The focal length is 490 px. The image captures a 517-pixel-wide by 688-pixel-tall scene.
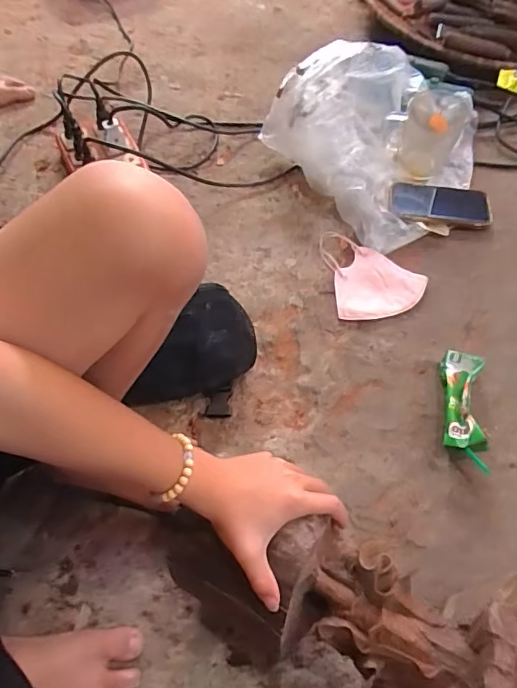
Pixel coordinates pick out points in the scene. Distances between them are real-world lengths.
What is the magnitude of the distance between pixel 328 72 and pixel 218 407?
0.490 metres

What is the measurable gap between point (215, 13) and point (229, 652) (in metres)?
1.105

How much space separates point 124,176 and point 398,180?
556mm

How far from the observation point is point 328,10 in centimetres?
97.7

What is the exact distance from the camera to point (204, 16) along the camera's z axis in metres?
0.980

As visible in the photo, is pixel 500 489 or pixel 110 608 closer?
pixel 110 608

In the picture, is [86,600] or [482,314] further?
[482,314]

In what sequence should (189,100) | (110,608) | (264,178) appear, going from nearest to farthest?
(110,608), (264,178), (189,100)

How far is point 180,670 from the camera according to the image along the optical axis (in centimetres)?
45.4

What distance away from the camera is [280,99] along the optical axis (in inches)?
28.09

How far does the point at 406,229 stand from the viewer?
2.235 feet

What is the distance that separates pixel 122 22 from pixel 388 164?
24.22 inches

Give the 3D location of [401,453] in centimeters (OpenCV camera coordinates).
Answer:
(16.2, 12.4, 54.9)

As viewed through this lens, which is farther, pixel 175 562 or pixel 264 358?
pixel 264 358

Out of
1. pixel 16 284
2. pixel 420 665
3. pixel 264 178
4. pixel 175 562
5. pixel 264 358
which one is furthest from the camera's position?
pixel 264 178

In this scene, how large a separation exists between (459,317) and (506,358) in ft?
0.248

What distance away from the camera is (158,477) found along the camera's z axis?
334 millimetres

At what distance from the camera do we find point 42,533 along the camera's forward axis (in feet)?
1.647

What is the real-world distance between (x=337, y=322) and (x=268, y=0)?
76.3cm

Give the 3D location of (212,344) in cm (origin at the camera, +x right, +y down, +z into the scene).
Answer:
(-5.4, 0.1, 57.5)

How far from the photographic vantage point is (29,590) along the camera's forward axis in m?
0.483

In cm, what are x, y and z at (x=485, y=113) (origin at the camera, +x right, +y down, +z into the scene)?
(36.7, -37.3, 78.6)

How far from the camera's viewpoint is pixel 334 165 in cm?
68.0
